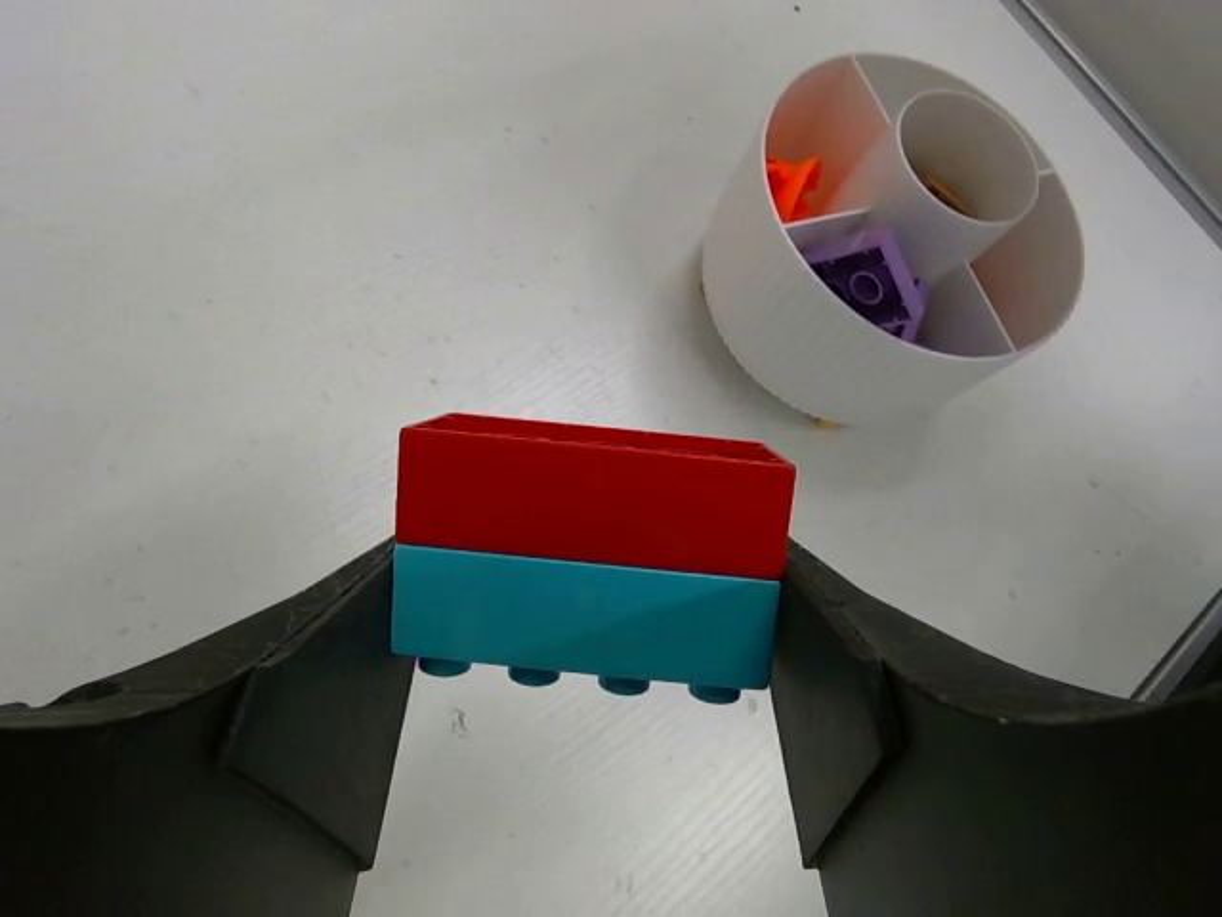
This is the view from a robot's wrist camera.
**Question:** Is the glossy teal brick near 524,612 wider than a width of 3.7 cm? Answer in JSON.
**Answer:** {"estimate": false}

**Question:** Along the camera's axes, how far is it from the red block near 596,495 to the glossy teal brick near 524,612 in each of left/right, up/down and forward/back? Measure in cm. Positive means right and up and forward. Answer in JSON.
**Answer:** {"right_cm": -1.2, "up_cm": -1.9, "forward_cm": 0.2}

